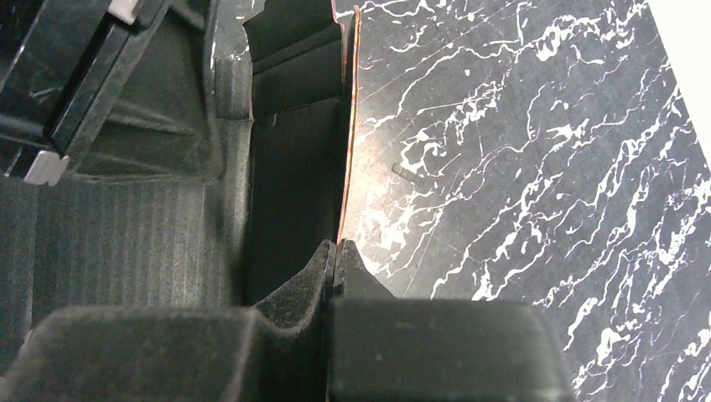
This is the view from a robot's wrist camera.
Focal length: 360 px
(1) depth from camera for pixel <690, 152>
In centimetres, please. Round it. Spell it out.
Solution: forty-five centimetres
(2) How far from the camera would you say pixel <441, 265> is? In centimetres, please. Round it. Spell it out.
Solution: thirty centimetres
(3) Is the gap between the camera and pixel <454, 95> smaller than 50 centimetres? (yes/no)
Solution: yes
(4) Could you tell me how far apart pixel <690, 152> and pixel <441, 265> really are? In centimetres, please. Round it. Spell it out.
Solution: forty centimetres
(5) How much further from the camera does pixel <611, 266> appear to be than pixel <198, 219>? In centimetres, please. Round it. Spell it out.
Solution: seventeen centimetres
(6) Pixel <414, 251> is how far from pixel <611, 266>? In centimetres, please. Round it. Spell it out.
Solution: twenty-five centimetres
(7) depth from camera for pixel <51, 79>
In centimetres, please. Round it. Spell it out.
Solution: eight centimetres
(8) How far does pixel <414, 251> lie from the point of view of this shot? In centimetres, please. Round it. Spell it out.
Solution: twenty-nine centimetres
